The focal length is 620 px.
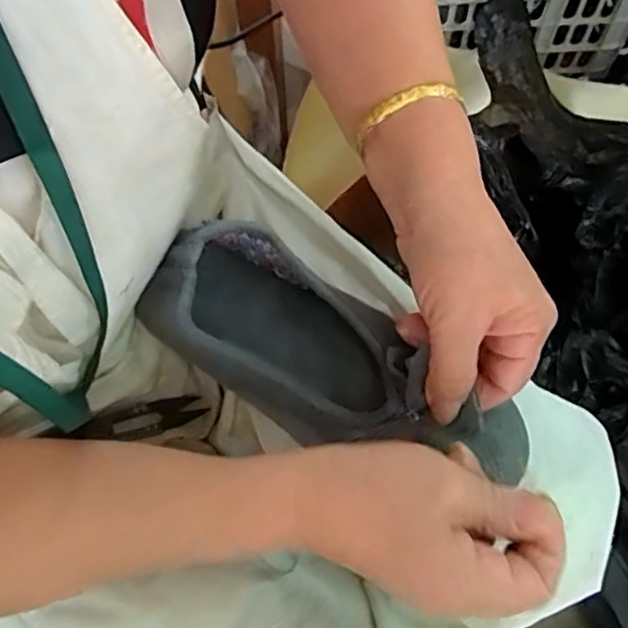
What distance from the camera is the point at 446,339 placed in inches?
11.42

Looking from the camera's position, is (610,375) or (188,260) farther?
(610,375)

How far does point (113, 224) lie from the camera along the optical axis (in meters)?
0.271

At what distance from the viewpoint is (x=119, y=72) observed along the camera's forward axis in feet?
0.763

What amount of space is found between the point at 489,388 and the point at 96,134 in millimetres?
216

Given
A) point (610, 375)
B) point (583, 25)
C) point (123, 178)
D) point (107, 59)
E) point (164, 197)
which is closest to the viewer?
point (107, 59)

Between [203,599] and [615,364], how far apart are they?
0.494m

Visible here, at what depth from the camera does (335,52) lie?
1.071 feet

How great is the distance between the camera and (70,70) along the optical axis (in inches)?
8.54

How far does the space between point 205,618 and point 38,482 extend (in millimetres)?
109

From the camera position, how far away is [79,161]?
0.777 ft

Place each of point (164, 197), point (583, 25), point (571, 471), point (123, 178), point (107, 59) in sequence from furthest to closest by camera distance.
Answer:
point (583, 25) > point (571, 471) > point (164, 197) > point (123, 178) > point (107, 59)

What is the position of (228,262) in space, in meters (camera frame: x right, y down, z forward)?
(-0.049, -0.028, 0.365)

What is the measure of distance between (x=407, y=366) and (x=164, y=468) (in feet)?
0.441

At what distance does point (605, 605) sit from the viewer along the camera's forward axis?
26.18 inches

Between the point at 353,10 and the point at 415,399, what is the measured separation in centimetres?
19.9

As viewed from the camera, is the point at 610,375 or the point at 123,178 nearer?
the point at 123,178

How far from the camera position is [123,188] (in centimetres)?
26.6

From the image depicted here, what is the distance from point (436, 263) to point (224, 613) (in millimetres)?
204

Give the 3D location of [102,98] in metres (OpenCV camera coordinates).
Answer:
(-0.074, -0.075, 0.232)

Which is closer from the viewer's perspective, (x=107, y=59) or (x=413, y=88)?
(x=107, y=59)

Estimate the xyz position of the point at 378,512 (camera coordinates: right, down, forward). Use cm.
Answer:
(2.7, 8.3, 25.0)

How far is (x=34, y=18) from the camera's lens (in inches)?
7.85
